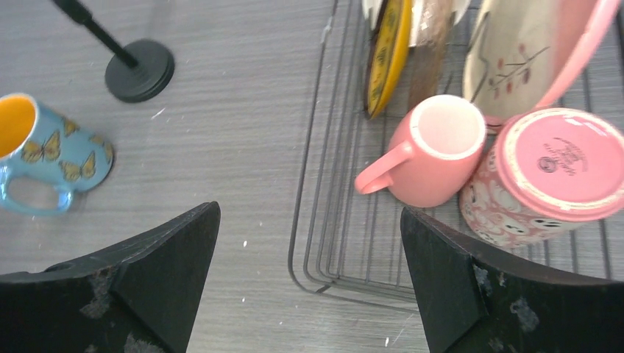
Q1. To get to the blue handle, must the pink patterned mug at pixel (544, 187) move right or left in the picture?
A1. left

Q2. Seen from the camera, does the pink patterned mug have to move closer or farther to get over to the blue handle?
A2. farther

